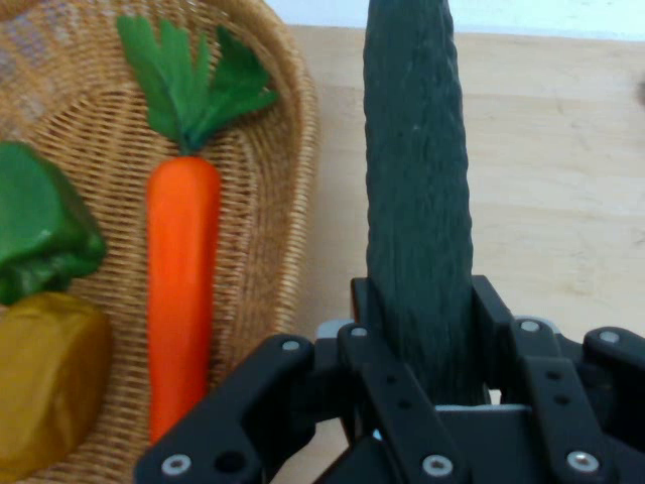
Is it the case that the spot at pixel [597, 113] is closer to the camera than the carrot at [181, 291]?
no
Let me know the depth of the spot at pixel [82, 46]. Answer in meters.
About 0.398 m from the camera.
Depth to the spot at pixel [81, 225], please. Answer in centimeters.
It's 31.8 cm away.
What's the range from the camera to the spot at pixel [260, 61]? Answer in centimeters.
About 35.9 cm.
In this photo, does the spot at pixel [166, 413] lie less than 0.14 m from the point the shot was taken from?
no
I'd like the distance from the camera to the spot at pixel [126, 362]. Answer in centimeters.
The spot at pixel [126, 362] sits about 33.0 cm away.
